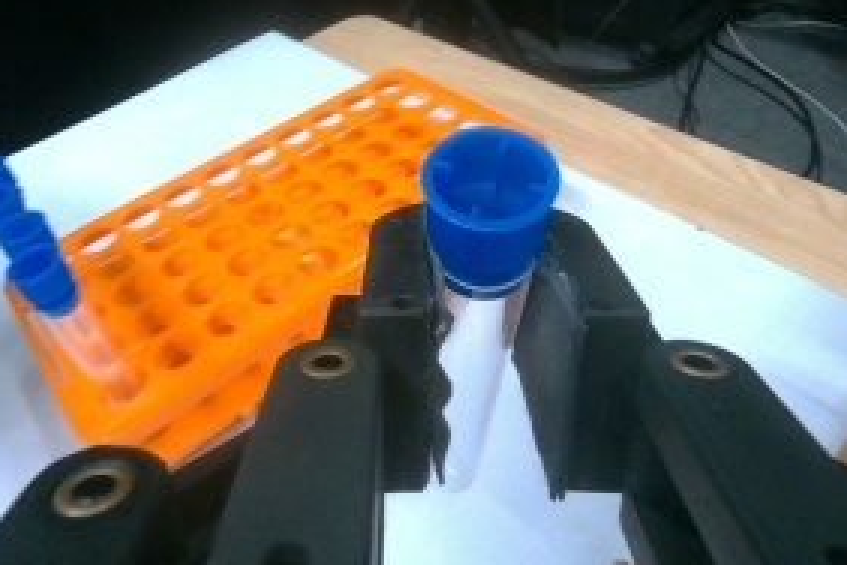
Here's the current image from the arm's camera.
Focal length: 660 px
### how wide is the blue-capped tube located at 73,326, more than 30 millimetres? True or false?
False.

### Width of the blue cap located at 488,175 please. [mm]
12

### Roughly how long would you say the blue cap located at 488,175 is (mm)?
19

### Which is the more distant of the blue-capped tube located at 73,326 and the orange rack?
orange rack

